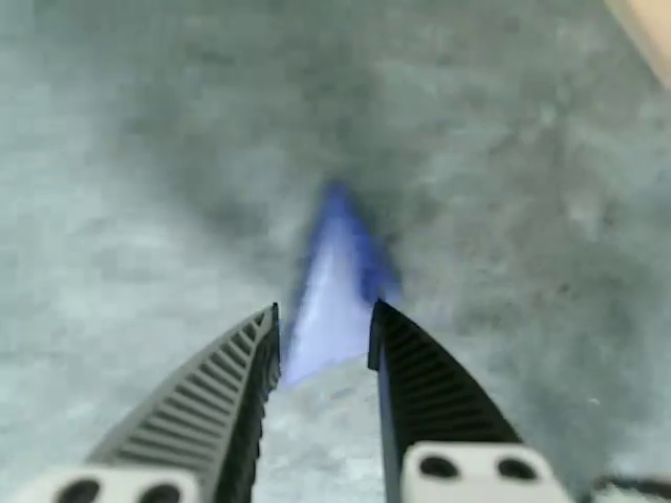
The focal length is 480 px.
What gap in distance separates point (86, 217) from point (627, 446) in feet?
0.677

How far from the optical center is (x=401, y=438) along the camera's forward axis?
0.268 feet

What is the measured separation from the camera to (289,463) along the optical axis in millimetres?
167

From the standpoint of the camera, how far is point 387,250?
4.78 inches

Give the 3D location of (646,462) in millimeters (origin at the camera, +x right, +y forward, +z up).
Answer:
(131, 193, -89)

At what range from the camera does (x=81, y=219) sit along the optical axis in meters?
0.114

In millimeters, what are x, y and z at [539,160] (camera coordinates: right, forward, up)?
(50, 111, 20)

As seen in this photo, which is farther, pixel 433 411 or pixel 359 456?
pixel 359 456

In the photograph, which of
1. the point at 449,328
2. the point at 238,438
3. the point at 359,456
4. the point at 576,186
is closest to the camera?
the point at 238,438

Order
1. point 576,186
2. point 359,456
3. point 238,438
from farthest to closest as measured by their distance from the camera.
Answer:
1. point 359,456
2. point 576,186
3. point 238,438

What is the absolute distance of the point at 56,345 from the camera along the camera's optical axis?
135mm

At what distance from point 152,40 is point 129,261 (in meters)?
0.054

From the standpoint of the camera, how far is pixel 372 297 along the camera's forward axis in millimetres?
129

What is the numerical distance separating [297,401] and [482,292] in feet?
0.217

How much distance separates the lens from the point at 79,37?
0.093 m

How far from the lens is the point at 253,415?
9.9 cm

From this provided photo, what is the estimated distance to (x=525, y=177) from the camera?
0.367 ft

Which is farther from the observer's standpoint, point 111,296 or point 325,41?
point 111,296

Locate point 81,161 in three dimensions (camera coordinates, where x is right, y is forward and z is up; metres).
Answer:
(-0.054, 0.107, 0.019)

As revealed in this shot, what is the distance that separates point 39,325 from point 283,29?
4.03 inches

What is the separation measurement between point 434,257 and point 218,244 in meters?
0.055

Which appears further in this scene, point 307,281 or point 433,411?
point 307,281
